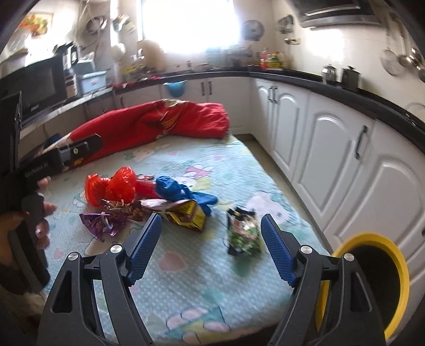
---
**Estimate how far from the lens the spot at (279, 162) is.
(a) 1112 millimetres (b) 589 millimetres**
a

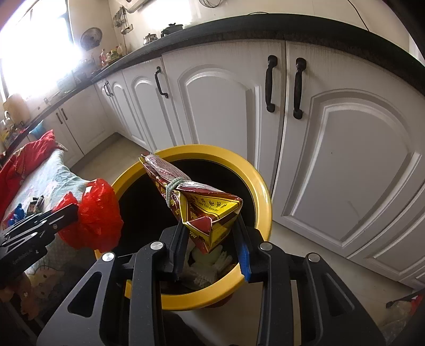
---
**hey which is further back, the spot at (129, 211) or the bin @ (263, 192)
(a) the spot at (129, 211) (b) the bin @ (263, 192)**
a

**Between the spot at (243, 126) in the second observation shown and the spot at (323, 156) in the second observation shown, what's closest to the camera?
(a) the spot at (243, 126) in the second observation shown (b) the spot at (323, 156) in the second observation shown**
b

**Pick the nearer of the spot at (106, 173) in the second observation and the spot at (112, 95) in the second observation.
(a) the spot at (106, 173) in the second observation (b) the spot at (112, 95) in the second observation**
b

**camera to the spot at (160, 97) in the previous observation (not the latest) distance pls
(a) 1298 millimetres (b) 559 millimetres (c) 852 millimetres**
a

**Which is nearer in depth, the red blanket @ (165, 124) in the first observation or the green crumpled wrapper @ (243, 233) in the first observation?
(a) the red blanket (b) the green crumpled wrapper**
b

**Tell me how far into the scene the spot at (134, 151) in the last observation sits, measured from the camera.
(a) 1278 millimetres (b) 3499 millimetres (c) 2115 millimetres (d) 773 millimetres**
a

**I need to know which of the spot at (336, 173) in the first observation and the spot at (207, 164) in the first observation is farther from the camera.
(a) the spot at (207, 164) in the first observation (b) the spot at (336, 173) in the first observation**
b

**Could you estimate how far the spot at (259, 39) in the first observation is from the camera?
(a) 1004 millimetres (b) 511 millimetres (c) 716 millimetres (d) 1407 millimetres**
d

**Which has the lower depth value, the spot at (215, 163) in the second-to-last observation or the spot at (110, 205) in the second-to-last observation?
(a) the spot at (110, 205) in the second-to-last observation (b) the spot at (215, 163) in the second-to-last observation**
a

